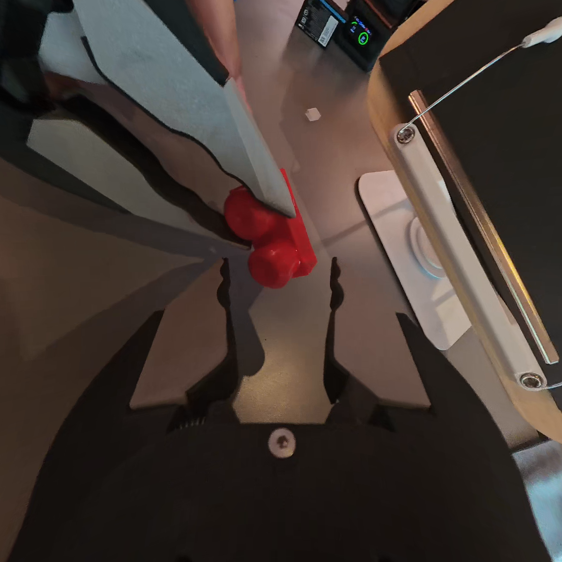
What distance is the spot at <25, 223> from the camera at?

13.2 cm

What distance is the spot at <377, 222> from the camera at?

27.2 cm

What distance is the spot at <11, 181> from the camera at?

13.4 cm

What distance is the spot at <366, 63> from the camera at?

34.5 cm

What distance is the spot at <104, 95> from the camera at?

17.0 cm

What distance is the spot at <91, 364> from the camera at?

13.0 cm

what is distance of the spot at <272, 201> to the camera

11.4 cm

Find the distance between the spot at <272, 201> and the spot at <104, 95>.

16.5 cm

